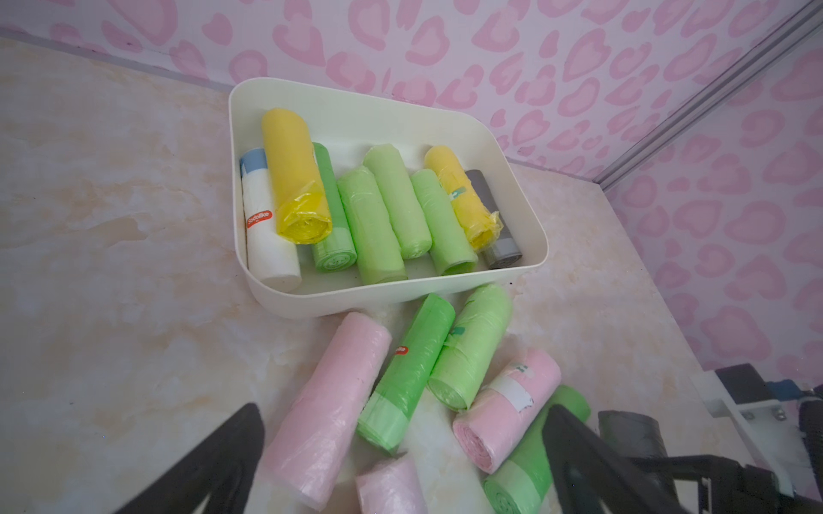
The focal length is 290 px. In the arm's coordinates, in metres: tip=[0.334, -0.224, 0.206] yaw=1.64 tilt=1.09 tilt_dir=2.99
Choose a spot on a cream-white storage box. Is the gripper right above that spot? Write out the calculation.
Cream-white storage box: pixel (355, 303)
Spot straight below the gripper: (324, 440)
Error right in the picture ≈ 0.014 m
Error up in the picture ≈ 0.106 m
Picture right, in the arm's axes = (cos(yaw), sin(yaw)) = (cos(1.64), sin(1.64)) = (-0.069, 0.998)
Picture up, in the arm's axes = (-sin(yaw), cos(yaw)) = (-0.998, -0.069)
Move = error right * picture right + error up * picture up = 0.014 * (-0.069, 0.998) + 0.106 * (-0.998, -0.069) = (-0.107, 0.007) m
Target = tip + move = (0.334, -0.224) + (-0.107, 0.007) = (0.227, -0.217) m
Length of the move = sqrt((-0.107)^2 + 0.007^2) = 0.107 m
Lined up (within 0.02 m)? 0.107 >= 0.02, so no
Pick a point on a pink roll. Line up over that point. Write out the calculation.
Pink roll: pixel (330, 410)
Spot straight below the gripper: (324, 440)
Error right in the picture ≈ 0.002 m
Error up in the picture ≈ 0.019 m
Picture right, in the arm's axes = (cos(yaw), sin(yaw)) = (cos(1.64), sin(1.64)) = (-0.069, 0.998)
Picture up, in the arm's axes = (-sin(yaw), cos(yaw)) = (-0.998, -0.069)
Move = error right * picture right + error up * picture up = 0.002 * (-0.069, 0.998) + 0.019 * (-0.998, -0.069) = (-0.019, 0.001) m
Target = tip + move = (0.334, -0.224) + (-0.019, 0.001) = (0.315, -0.223) m
Length of the move = sqrt((-0.019)^2 + 0.001^2) = 0.019 m
Lined up already (within 0.02 m)? 0.019 < 0.02, so yes
